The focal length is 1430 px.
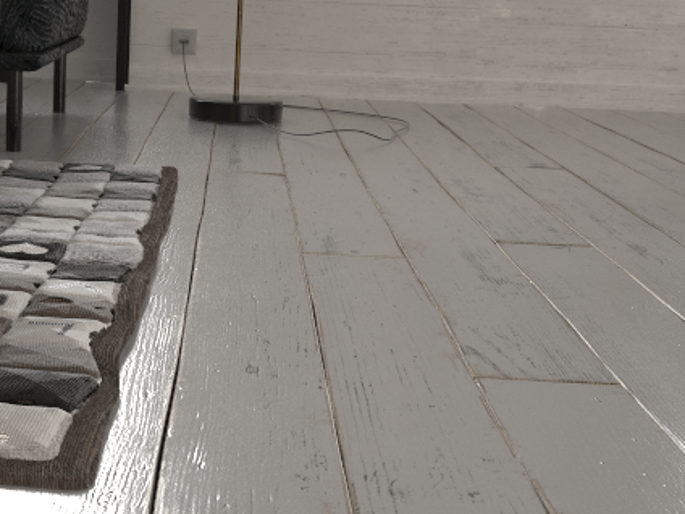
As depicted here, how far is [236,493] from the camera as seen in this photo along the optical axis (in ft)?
3.79

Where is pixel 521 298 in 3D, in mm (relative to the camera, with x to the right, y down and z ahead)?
(234, 54, 1943)

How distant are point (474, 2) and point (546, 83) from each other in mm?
356

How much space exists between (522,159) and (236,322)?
1.79m

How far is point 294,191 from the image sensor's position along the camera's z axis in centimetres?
276

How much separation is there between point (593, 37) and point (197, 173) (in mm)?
2229

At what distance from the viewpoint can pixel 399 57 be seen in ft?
15.5

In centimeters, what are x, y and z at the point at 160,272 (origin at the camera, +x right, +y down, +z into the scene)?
(-25, 2, 196)

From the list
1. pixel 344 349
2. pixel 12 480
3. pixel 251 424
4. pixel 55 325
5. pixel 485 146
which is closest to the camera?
pixel 12 480

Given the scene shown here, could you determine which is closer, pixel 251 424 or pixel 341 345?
pixel 251 424

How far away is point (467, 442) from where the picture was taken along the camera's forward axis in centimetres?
134

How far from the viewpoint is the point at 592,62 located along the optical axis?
477 cm

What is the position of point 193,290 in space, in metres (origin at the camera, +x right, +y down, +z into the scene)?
(-0.20, 0.04, 1.86)

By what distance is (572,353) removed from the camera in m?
1.68

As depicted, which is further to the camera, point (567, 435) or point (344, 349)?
point (344, 349)

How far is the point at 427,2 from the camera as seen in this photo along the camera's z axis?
4.69 metres

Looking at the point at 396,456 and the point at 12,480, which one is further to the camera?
the point at 396,456

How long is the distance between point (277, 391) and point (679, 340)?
22.7 inches

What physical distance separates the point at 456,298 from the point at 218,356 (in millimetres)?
457

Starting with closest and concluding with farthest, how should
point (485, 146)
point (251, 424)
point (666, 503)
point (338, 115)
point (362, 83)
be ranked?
point (666, 503)
point (251, 424)
point (485, 146)
point (338, 115)
point (362, 83)

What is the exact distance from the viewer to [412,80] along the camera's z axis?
186 inches

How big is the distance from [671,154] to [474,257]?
158 centimetres

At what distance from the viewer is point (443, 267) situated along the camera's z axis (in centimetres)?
211
